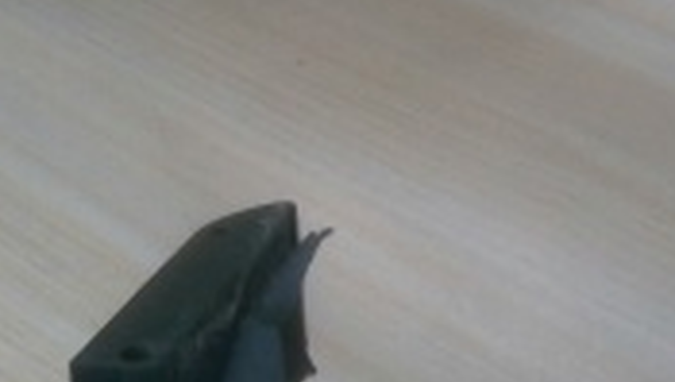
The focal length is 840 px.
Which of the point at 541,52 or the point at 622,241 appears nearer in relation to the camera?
the point at 622,241

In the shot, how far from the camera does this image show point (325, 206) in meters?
0.156

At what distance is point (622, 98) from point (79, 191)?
0.345ft

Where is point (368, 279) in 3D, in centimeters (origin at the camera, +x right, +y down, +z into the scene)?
(0.6, 1.5, 14.6)

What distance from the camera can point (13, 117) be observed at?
0.185 m

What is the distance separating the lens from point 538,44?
166 mm

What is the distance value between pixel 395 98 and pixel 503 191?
0.102ft

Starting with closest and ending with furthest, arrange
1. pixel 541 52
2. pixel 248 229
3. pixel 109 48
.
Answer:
pixel 248 229 → pixel 541 52 → pixel 109 48

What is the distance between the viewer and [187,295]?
78 millimetres

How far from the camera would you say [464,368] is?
0.435ft

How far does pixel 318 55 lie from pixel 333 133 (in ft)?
0.068

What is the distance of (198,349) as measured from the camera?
0.070 meters

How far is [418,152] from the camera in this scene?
158mm

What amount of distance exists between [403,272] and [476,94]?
40mm

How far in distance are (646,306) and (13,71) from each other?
0.459 feet

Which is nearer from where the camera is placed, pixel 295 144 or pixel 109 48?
pixel 295 144

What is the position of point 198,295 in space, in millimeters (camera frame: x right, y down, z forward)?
(-12, 9, 78)

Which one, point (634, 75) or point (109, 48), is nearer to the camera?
point (634, 75)

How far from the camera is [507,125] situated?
0.157m

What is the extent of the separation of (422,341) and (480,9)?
0.246 ft

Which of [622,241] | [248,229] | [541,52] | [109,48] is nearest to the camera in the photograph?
[248,229]

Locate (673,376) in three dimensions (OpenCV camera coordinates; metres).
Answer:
(0.052, 0.029, 0.123)

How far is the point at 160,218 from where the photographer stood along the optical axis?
6.42 inches
